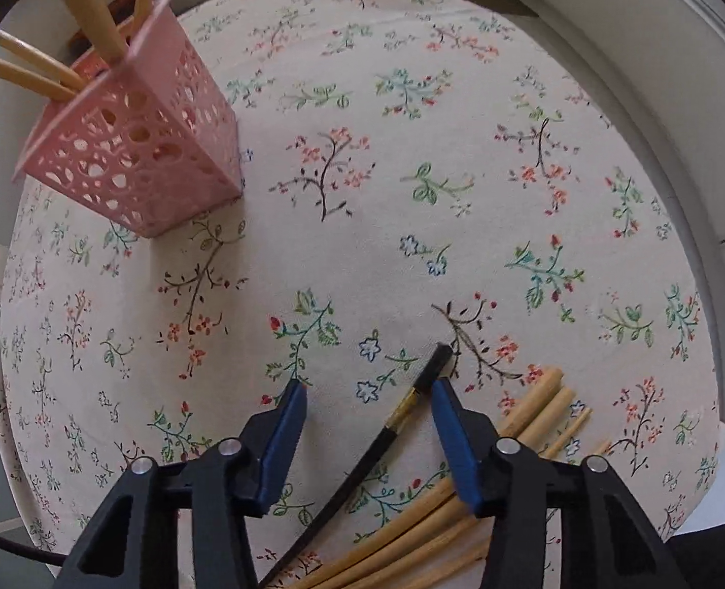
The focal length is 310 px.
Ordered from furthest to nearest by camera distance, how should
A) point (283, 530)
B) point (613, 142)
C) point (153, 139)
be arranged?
point (613, 142) > point (283, 530) > point (153, 139)

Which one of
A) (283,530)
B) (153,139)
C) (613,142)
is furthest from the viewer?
(613,142)

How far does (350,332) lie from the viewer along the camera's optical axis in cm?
13.1

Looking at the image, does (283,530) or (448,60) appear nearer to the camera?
(283,530)

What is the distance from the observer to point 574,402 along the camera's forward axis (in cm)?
11.6

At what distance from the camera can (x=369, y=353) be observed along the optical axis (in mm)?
129

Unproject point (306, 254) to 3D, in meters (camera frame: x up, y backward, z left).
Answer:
(0.018, -0.139, 0.025)

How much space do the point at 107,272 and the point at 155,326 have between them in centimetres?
6.3

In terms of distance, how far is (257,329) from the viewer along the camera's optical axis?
0.135 metres

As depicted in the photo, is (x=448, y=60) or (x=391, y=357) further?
(x=448, y=60)

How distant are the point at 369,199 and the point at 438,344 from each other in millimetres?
73

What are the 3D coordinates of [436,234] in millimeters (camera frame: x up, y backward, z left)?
(27, -136, -33)

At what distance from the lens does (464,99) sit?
5.93 inches

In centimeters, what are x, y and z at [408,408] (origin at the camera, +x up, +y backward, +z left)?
(-4.7, -12.2, -1.9)

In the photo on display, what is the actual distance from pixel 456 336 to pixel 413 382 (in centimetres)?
2.7

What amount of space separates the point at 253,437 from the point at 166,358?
3.61 inches

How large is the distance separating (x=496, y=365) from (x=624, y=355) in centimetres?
7.7

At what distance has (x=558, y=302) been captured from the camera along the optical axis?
125 millimetres

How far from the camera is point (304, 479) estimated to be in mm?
121

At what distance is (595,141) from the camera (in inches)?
5.50

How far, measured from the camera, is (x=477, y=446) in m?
0.076

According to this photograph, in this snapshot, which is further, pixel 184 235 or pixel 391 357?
pixel 184 235

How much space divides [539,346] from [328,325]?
0.095 metres
